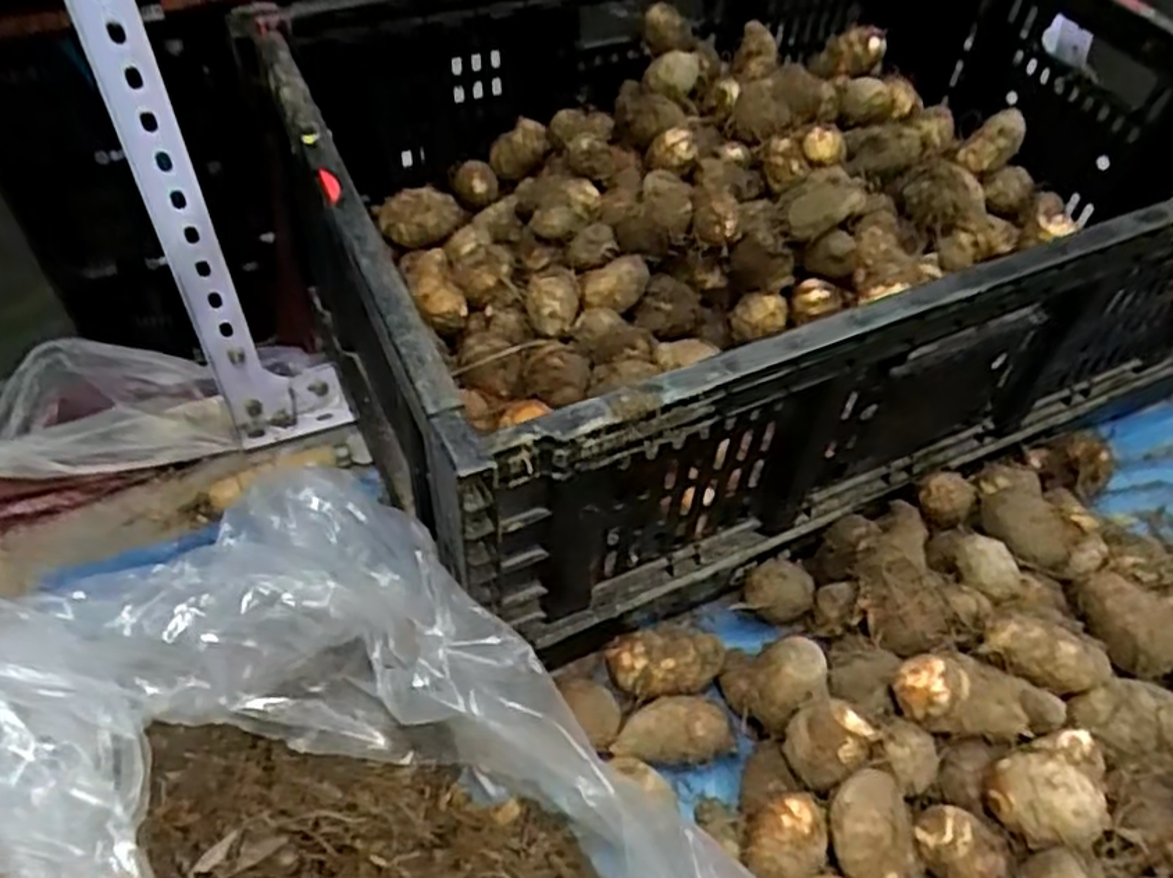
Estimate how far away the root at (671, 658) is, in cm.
50.8
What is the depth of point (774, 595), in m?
0.53
